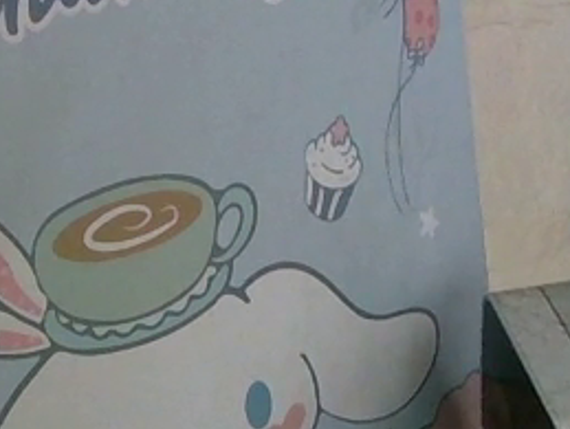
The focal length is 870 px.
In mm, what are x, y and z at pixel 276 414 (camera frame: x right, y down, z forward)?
(-2, 31, 136)

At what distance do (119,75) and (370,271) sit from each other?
0.061 metres

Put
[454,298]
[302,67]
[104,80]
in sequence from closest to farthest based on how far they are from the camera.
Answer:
[104,80] → [302,67] → [454,298]

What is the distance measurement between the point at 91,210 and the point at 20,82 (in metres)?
0.018

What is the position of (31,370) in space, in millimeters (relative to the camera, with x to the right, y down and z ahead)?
(-31, 19, 102)

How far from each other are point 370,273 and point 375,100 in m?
0.029

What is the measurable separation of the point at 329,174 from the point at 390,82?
21 millimetres

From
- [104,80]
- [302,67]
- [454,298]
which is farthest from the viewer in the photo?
[454,298]

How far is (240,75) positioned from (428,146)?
47 millimetres

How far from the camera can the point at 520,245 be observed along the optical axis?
0.345 metres

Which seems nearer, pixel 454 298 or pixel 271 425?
pixel 271 425

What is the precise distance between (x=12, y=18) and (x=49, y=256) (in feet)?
0.093

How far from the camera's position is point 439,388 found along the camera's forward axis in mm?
168

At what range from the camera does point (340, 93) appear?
13.8 cm

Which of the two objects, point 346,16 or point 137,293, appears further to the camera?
point 346,16

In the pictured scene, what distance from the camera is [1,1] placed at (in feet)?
0.306

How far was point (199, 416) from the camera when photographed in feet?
0.407

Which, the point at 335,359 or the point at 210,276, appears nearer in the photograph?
the point at 210,276

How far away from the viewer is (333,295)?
14.2 cm

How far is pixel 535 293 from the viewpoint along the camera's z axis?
0.509 feet

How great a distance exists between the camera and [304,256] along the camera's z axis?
136 millimetres

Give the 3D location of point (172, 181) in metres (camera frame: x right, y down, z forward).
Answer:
(-0.015, -0.004, 0.115)

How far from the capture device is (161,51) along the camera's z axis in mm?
111
